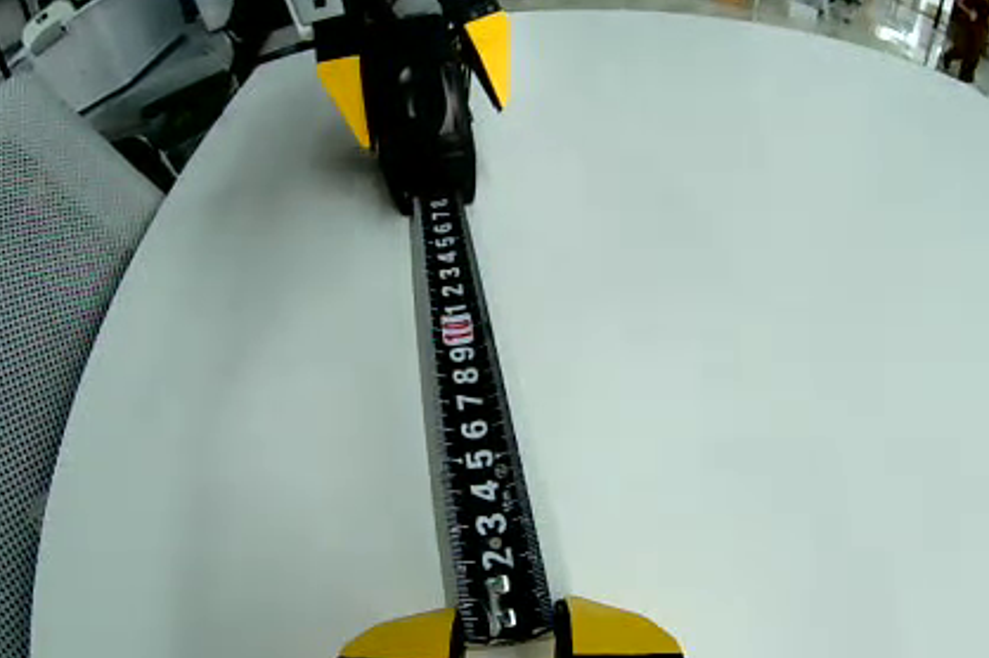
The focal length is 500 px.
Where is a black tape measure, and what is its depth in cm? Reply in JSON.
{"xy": [502, 607], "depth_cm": 10.8}
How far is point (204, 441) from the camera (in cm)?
15.6
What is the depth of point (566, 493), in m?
0.141
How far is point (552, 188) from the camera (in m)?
0.225
